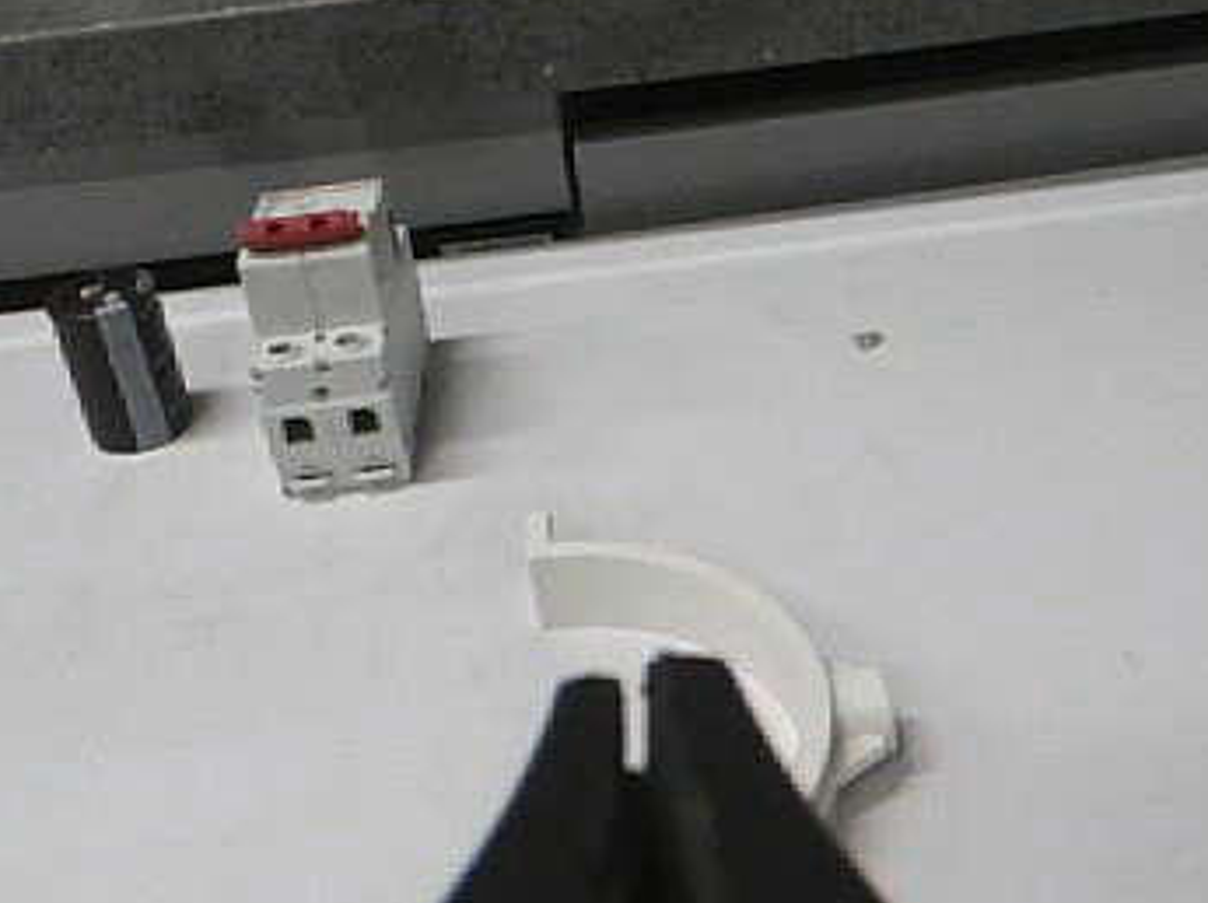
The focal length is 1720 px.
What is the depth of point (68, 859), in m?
0.358
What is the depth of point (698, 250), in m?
0.560
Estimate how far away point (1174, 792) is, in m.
0.336
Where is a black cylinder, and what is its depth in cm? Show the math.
Pixel: (106, 316)
Endpoints: (94, 274), (149, 451)
Span in the image = √((149 - 94)² + (451 - 274)²) = 185 px
Actual span ≈ 5.2 cm
Distance from the camera = focal length × actual span / span in the image = 1720 × 5.2 / 185 = 48.3 cm
